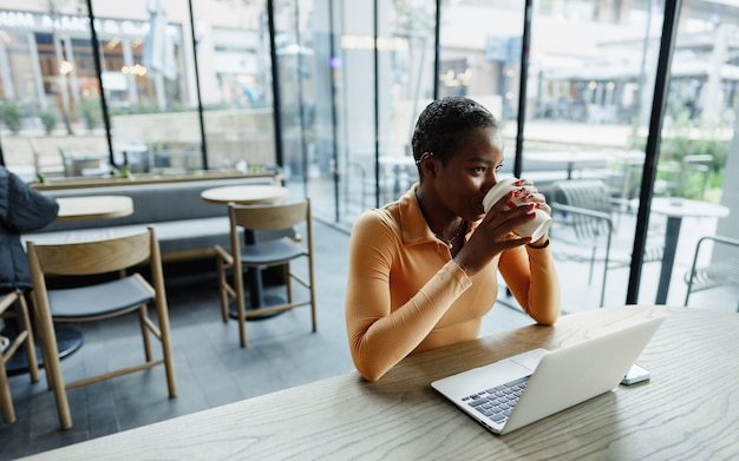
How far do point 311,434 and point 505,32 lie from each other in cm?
330

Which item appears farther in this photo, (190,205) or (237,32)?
(237,32)

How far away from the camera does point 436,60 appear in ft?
11.9

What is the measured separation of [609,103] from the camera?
3.05m

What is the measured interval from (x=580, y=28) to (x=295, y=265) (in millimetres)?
2962

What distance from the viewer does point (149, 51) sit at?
518cm

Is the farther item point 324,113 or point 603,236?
point 324,113

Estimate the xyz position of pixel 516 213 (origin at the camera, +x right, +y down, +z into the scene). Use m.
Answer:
(0.27, -0.03, 0.88)

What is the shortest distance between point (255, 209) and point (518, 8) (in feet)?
6.62

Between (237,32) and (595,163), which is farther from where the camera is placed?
(237,32)

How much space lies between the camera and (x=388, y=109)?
5047 millimetres

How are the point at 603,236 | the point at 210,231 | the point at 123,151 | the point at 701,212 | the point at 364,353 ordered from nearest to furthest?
1. the point at 364,353
2. the point at 701,212
3. the point at 603,236
4. the point at 210,231
5. the point at 123,151

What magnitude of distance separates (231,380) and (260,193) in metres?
1.55

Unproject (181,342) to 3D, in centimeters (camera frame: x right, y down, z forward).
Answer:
(-118, 70, 295)

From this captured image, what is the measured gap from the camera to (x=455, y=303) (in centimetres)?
114

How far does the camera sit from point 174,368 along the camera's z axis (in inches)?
101

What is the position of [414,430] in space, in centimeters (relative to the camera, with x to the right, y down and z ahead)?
(7, 32, 76)

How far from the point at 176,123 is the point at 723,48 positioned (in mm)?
5177

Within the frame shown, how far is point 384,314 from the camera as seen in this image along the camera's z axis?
991 mm

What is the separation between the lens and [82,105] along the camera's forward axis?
5.04m

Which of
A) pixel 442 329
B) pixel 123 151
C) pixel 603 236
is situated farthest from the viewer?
pixel 123 151

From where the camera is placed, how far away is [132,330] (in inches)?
123

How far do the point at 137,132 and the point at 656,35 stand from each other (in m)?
5.08
